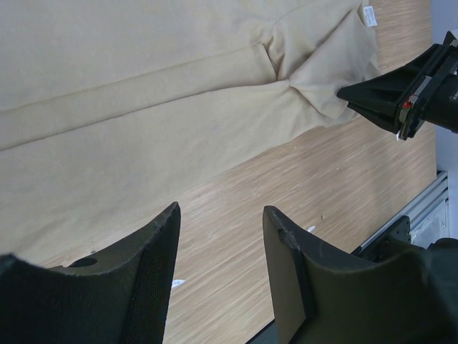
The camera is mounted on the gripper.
Which vertical edge of the picture, right or left, is furthest from the white label at (369, 16)?
A: left
B: right
A
Which side of the image centre has room free of the white label at (369, 16), left or right?
A: left
B: right
A
